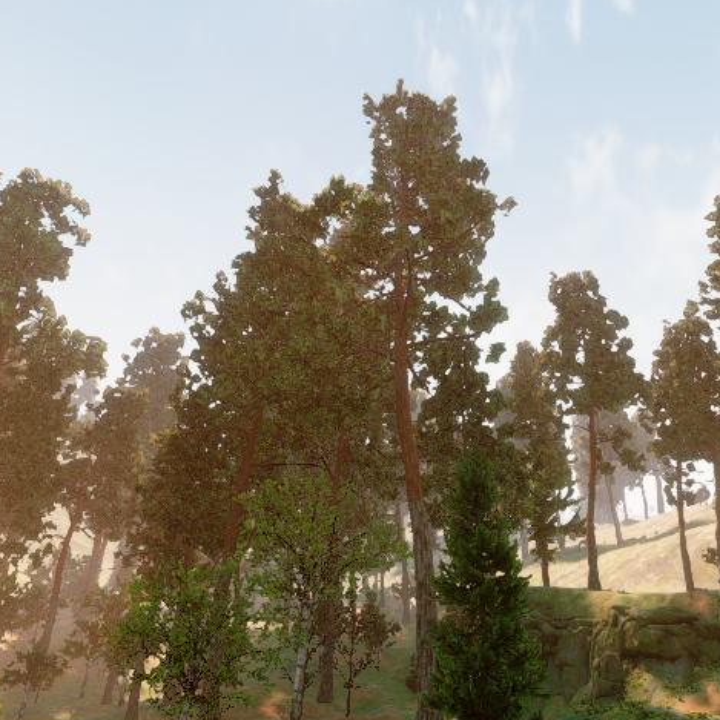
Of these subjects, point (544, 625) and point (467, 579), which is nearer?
point (467, 579)

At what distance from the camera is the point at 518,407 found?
197 feet

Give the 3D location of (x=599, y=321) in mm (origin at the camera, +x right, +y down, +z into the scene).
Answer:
(22267, -3525, 43747)

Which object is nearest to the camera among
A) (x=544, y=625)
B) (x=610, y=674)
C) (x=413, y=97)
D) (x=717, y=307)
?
(x=610, y=674)

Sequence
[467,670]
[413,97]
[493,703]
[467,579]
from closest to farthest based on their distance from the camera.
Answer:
[493,703], [467,670], [467,579], [413,97]

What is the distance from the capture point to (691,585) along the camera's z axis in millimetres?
41223

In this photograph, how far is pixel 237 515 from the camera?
3865 centimetres

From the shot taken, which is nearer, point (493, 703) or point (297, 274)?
point (493, 703)

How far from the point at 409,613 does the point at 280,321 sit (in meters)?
51.5

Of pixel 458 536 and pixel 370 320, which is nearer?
pixel 458 536

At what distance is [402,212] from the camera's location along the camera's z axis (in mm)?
45240

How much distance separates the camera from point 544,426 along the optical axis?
2168 inches

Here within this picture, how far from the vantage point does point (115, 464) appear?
2125 inches

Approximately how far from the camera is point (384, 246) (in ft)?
125

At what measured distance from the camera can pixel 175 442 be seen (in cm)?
4235

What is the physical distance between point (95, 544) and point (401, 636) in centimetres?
4165

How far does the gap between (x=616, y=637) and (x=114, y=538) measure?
49443 mm

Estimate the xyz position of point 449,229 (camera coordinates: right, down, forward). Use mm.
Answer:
(7893, -11192, 42581)

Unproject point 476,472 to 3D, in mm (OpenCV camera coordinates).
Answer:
(4885, 4644, 19677)

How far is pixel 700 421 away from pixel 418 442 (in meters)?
25.4

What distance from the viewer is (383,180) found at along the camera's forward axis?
45.2m

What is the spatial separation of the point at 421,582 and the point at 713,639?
17.2m

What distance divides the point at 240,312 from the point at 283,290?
16.5ft
